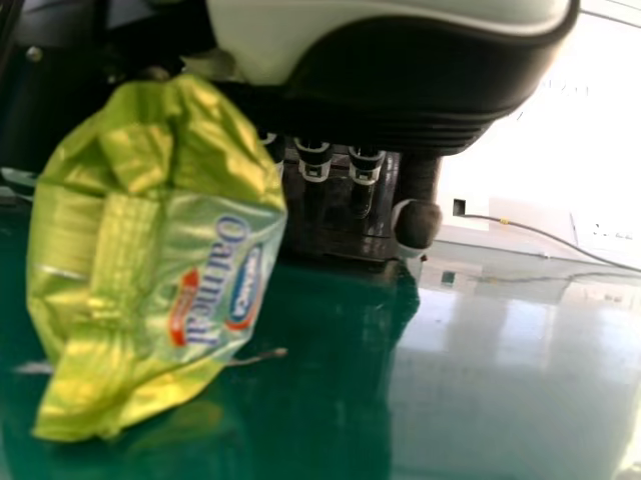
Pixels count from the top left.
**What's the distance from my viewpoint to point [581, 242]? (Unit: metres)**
0.680

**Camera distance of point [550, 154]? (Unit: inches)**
28.5

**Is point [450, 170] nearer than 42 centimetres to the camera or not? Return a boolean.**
false

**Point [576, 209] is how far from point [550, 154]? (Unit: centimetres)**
13.5

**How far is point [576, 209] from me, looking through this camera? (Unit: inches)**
28.8

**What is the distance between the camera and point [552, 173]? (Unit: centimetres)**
73.4

